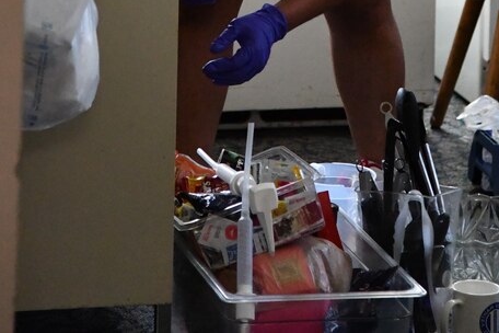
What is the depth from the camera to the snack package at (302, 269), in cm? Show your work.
Edges: (253, 270), (351, 264)
True span across the view ≈ 15.3 cm
Span in pixels = √((351 − 253)² + (270 − 264)²) = 98 px
Focal length ≈ 4940 px
Depth = focal length × true span ÷ span in pixels = 4940 × 15.3 ÷ 98 = 771.2 cm
